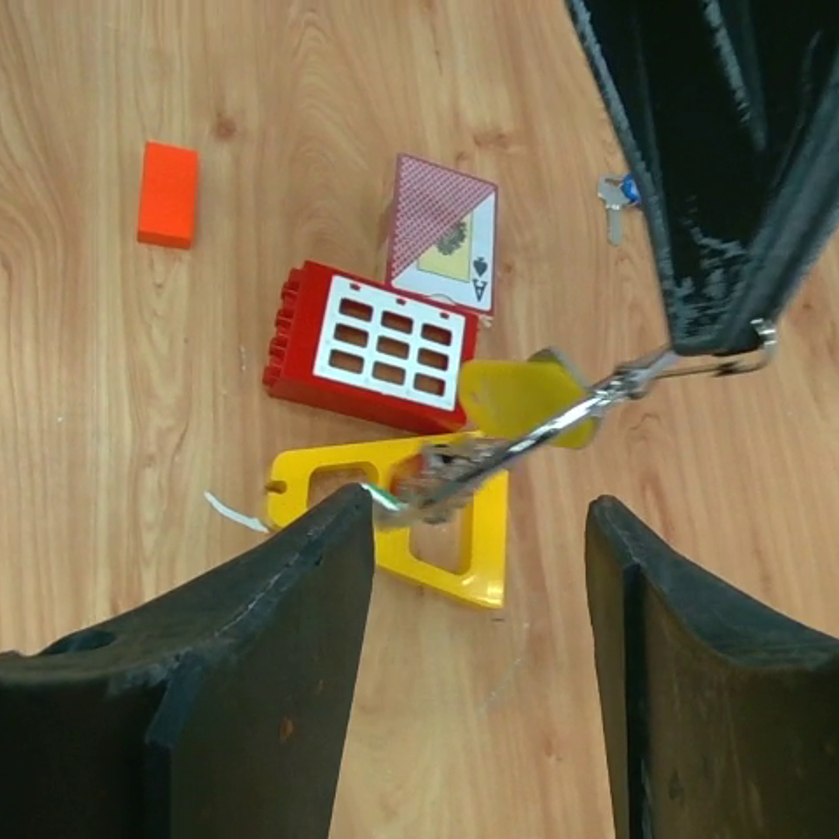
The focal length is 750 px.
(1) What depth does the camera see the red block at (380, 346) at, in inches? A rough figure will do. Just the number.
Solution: 15
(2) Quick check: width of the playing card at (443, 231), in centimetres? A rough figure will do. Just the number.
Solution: 6
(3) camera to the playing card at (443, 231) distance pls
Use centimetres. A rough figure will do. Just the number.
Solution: 43
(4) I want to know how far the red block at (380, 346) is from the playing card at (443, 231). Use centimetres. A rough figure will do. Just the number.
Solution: 9
